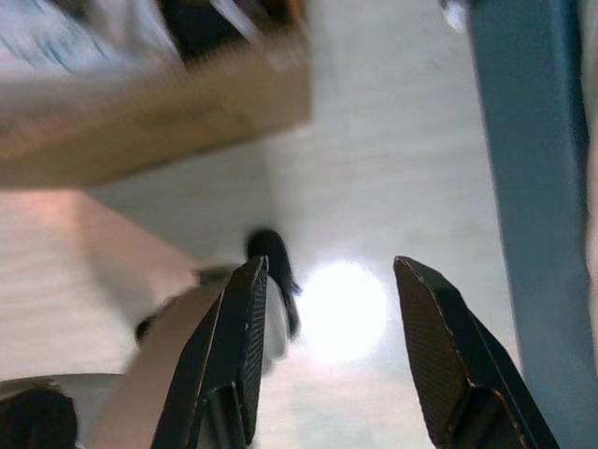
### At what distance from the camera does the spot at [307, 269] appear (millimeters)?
625 millimeters

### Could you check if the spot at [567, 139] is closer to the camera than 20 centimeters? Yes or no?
no

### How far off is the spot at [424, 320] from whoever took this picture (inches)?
3.5 inches

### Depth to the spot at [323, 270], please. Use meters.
0.625 meters

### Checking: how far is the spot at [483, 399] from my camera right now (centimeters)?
6.8 centimeters

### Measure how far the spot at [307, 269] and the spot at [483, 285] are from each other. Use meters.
0.293 meters

